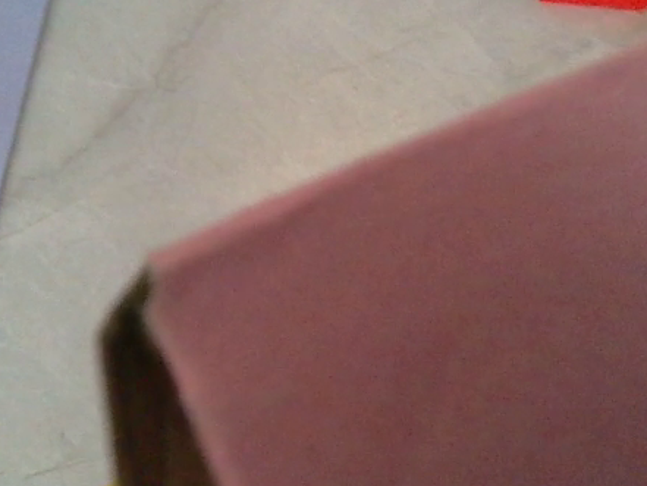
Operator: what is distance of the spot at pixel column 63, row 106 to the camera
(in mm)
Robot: 239 millimetres
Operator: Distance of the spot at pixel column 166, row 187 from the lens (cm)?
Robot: 24.8 centimetres
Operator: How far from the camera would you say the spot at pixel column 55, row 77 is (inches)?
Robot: 9.4 inches
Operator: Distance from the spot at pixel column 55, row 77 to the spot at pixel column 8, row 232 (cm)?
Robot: 6.9 centimetres
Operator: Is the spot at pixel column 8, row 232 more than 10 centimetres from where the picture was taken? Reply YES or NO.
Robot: YES
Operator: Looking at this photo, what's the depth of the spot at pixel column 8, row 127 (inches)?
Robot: 9.1 inches
